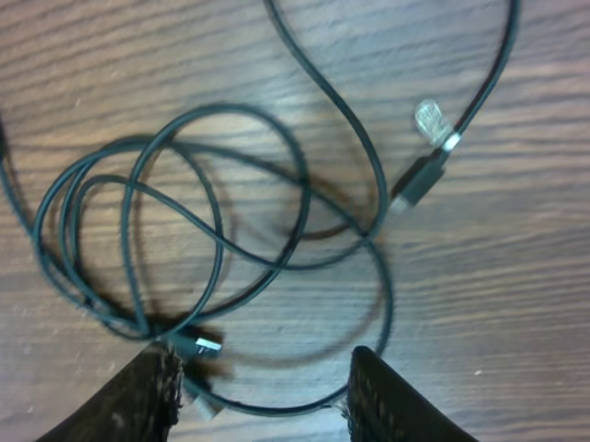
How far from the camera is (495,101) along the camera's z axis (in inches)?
6.88

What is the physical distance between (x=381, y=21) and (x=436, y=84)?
0.117 ft

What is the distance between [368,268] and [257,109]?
0.092 metres

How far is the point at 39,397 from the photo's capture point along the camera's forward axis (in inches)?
9.18

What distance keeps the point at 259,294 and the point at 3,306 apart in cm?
15.4

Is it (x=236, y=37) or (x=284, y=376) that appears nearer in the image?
(x=236, y=37)

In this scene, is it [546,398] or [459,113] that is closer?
[459,113]

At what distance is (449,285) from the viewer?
194 mm

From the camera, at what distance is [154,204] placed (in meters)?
0.199

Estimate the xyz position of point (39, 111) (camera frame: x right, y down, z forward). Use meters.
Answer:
(-0.130, -0.056, 0.194)

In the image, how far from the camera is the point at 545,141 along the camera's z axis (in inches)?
6.95

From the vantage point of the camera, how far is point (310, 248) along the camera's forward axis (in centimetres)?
19.7

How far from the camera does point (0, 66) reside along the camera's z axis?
19.0 centimetres

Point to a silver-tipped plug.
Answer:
[420, 179]

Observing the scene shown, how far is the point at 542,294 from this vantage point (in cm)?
19.1

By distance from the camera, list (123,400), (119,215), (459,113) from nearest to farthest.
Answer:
1. (123,400)
2. (459,113)
3. (119,215)

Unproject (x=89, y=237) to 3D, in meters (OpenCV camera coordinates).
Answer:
(-0.110, 0.009, 0.206)

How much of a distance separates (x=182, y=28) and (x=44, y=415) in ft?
0.789

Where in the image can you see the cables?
(187, 233)
